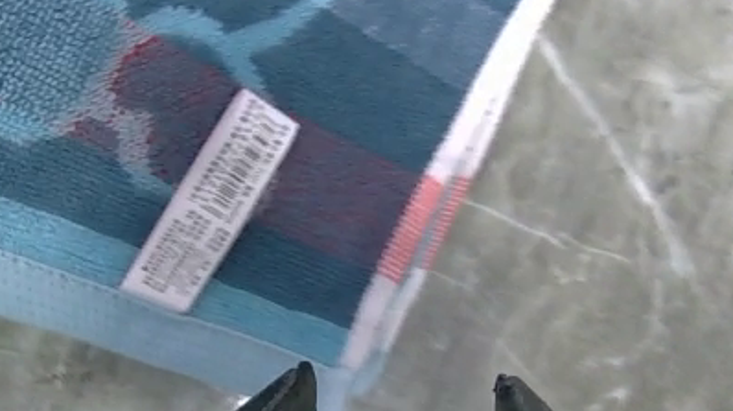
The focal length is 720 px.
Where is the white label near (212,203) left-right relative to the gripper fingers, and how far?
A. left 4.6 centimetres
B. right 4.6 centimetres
A
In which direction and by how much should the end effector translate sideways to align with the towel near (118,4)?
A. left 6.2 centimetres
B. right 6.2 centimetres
A
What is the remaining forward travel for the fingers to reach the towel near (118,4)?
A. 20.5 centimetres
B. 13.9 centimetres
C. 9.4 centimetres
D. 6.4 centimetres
D
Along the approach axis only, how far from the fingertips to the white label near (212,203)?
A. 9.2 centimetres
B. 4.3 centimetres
B
